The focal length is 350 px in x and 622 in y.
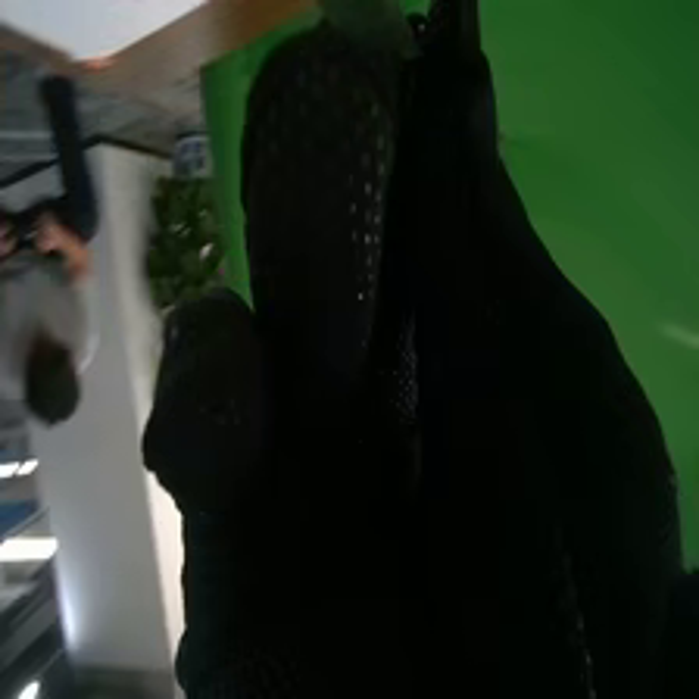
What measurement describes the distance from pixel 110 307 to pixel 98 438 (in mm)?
586

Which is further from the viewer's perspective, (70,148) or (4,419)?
(4,419)

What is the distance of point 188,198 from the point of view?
2.739 m

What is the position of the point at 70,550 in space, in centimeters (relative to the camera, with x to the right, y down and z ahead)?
(-225.0, 91.1, 278.0)

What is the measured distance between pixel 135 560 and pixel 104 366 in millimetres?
861

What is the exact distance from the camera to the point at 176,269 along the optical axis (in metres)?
2.754

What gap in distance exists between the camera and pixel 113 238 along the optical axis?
2.442 meters

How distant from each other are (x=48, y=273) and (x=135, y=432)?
1.114 m

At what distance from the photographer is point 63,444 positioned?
2.708 metres

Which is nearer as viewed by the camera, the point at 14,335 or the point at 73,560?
the point at 14,335

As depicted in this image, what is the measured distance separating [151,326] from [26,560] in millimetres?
2009

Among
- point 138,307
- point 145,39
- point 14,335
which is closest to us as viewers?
point 145,39

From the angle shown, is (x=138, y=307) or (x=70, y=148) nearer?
(x=70, y=148)

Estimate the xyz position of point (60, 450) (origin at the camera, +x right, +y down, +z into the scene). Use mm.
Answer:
(-2276, 454, 2722)

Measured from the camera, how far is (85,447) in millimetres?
2674

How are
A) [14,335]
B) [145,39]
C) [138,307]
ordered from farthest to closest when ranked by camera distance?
1. [138,307]
2. [14,335]
3. [145,39]

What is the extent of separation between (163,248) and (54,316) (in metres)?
1.140

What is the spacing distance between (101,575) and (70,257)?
1724 mm

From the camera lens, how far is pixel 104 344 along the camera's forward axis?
2571 millimetres

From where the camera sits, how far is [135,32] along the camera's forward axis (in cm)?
28.9

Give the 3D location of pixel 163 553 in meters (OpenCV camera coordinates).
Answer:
(-1.468, 0.903, 2.720)

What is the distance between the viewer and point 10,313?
1.577m

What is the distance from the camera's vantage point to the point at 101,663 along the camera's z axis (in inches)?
109.88
